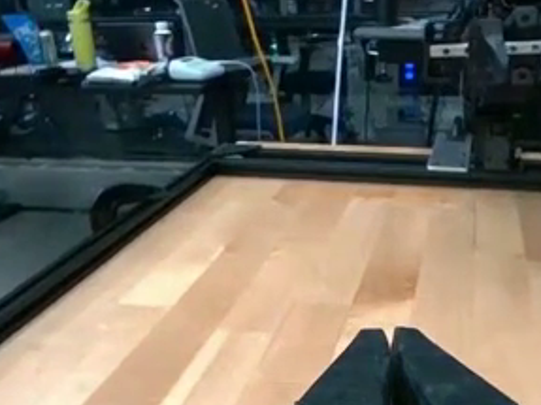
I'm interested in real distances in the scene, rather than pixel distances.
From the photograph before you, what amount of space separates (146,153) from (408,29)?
8.876 ft

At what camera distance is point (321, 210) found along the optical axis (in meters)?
0.692

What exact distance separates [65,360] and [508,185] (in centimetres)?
53.5

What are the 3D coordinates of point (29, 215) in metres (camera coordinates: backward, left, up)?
(-3.280, 1.228, -0.075)

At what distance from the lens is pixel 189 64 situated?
7.460 feet

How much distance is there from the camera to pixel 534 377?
1.233 feet

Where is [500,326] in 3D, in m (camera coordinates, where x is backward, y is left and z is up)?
(-0.438, -0.173, -0.093)

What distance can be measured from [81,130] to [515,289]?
358.7 cm

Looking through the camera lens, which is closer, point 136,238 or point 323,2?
point 136,238

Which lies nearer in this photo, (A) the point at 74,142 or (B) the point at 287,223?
(B) the point at 287,223

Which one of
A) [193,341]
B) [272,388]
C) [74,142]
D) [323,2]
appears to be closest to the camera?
[272,388]

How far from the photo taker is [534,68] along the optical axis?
1.829 ft

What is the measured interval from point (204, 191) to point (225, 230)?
14.1cm

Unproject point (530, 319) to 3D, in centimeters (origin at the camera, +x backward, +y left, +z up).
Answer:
(-44.3, -19.9, -8.9)

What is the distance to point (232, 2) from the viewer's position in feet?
11.435

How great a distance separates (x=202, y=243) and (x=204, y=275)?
0.247 feet

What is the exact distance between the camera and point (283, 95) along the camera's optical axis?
3625 mm

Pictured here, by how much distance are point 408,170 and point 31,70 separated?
6.345 ft

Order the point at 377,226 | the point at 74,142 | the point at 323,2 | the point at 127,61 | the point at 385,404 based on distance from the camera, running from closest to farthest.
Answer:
1. the point at 385,404
2. the point at 377,226
3. the point at 127,61
4. the point at 323,2
5. the point at 74,142

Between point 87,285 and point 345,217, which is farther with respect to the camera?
point 345,217

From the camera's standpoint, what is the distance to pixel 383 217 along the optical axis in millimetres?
662

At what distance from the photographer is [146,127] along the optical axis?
3693mm

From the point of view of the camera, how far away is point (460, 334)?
1.414 ft
